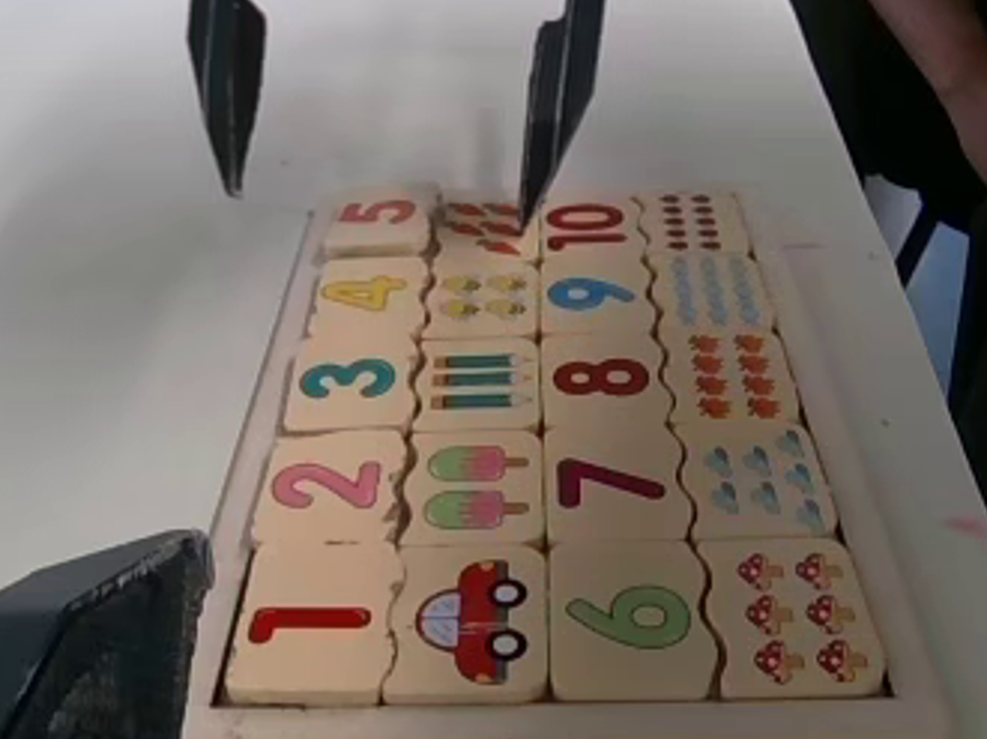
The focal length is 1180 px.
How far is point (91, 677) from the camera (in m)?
0.075
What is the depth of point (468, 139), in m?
0.389
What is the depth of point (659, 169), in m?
0.368
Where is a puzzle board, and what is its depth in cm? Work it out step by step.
Position in the image: (545, 516)
Edges: (231, 475), (862, 475)
Size in pixels = 862 - 231 = 631 px
Real size ≈ 13.4 cm
Distance from the camera = focal length * real size / size in pixels = 1180 * 13.4 / 631 = 25.1 cm
